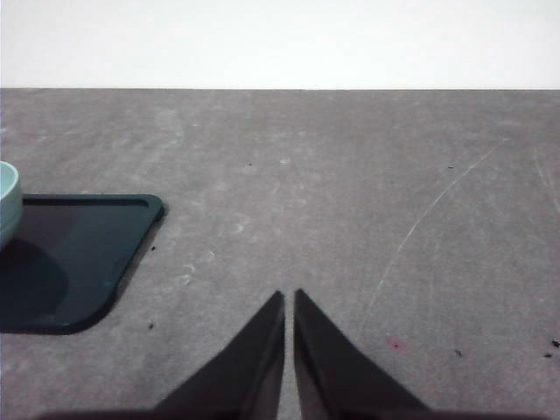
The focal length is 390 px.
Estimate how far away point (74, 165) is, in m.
0.457
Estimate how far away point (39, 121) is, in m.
0.578
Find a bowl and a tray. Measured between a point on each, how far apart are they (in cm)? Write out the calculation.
Bowl: at (10, 190), depth ≈ 29.4 cm
Tray: at (74, 244), depth ≈ 32.9 cm
Offset across the image ≈ 5.2 cm
Depth offset = 32.9 - 29.4 = 3.5 cm
Distance = sqrt(offset across the image^2 + depth offset^2) = sqrt(5.2^2 + 3.5^2) = 6.3 cm
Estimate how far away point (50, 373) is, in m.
0.233
